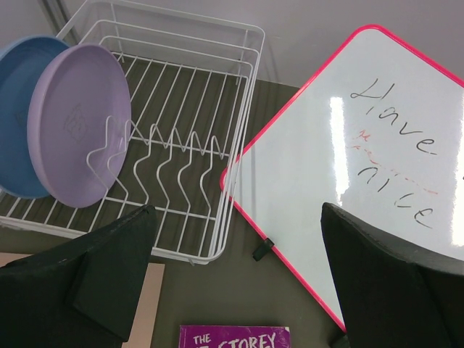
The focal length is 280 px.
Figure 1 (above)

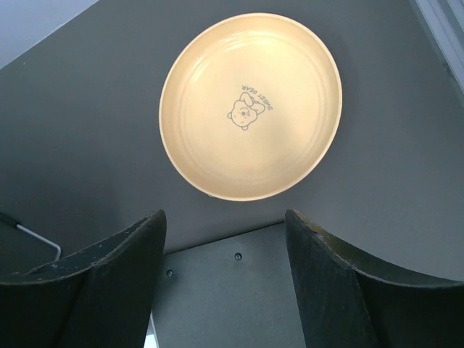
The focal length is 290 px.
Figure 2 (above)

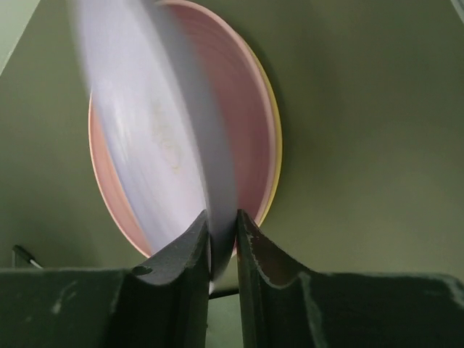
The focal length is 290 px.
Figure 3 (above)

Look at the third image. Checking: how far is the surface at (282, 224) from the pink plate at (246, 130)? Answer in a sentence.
Taking depth into account, the surface at (282, 224) and the pink plate at (246, 130) are 7.5 cm apart.
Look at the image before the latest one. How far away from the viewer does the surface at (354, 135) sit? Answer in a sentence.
The scene depth at the surface at (354, 135) is 28.4 cm.
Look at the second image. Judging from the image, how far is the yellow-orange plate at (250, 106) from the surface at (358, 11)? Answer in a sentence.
The yellow-orange plate at (250, 106) and the surface at (358, 11) sit about 14.7 cm from each other.
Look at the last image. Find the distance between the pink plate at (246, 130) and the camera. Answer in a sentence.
The distance from the camera to the pink plate at (246, 130) is 18.5 cm.
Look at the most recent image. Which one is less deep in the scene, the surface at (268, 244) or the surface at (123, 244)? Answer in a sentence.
Measured from the camera, the closer of the surface at (268, 244) and the surface at (123, 244) is the surface at (268, 244).
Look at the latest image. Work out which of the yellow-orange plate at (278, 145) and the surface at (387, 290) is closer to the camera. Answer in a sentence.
Depth-wise, of the yellow-orange plate at (278, 145) and the surface at (387, 290), the nearer is the surface at (387, 290).
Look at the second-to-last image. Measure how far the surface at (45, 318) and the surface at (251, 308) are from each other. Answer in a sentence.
The real-world distance between the surface at (45, 318) and the surface at (251, 308) is approximately 27.6 cm.
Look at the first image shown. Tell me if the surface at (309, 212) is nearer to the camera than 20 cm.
nope
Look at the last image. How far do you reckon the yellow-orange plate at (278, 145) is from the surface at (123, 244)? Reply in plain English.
Straight-line distance, the yellow-orange plate at (278, 145) to the surface at (123, 244): 23.0 cm.
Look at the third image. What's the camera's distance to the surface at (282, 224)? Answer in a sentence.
The scene depth at the surface at (282, 224) is 20.9 cm.
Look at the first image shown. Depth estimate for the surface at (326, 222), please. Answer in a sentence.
Looking through the camera, the surface at (326, 222) is about 14.0 cm away.
